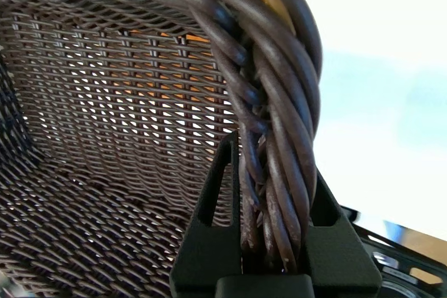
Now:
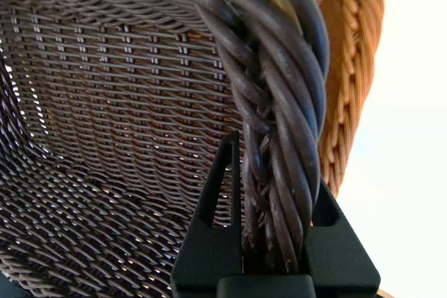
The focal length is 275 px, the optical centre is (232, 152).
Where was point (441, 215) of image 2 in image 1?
[335, 127]
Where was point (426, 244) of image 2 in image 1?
[331, 153]
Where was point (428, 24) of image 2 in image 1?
out of view
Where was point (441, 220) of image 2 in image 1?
[335, 131]
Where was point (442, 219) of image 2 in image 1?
[336, 130]
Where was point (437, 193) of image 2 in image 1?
[328, 109]
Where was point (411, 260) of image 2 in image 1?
[326, 170]
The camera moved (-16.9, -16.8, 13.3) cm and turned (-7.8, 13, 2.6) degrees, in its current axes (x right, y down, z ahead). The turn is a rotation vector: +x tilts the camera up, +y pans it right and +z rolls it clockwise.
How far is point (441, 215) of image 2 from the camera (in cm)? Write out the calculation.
Match in image 1: (335, 127)
Lens distortion: small
Without the rotation = (335, 127) rotated by (7.8, -13, -2.6) degrees = (268, 88)
Disparity in x = 268 - 441 = -173 px
Pixels from centre = 268 - 232 = 36 px
Depth = (focal length · move right - pixels from centre · move ahead) / disparity = (275 · (-16.9) - 36 · 13.3) / (-173) = (-4647.5 - 478.8) / (-173) = -5126.3 / (-173) = 29.6 cm
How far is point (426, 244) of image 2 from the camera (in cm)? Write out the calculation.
Match in image 1: (331, 153)
Lens distortion: small
Without the rotation = (331, 153) rotated by (7.8, -13, -2.6) degrees = (264, 113)
Disparity in x = 264 - 426 = -162 px
Pixels from centre = 264 - 232 = 32 px
Depth = (focal length · move right - pixels from centre · move ahead) / disparity = (275 · (-16.9) - 32 · 13.3) / (-162) = (-4647.5 - 425.6) / (-162) = -5073.1 / (-162) = 31.3 cm
